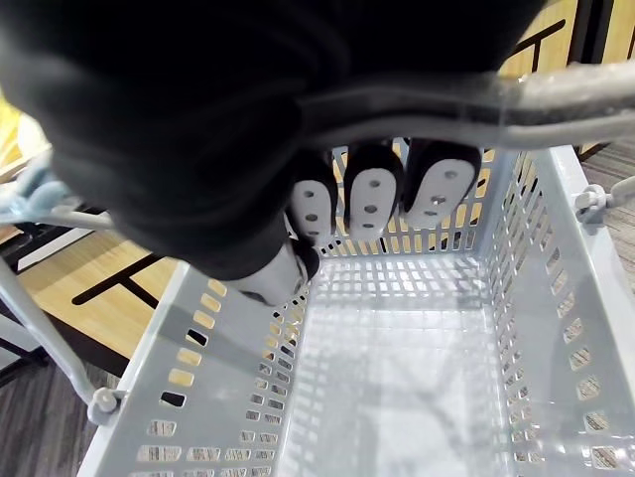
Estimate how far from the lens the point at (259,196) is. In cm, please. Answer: The depth is 6.6 cm.
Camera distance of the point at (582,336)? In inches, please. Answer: The camera is 5.0 in from the point at (582,336).
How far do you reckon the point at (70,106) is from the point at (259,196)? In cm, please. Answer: Looks like 3.4 cm.
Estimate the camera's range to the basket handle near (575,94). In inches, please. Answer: Approximately 2.2 in.
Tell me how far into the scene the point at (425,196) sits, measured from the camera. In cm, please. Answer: I'd say 8.9 cm.
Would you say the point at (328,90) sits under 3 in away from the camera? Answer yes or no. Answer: yes
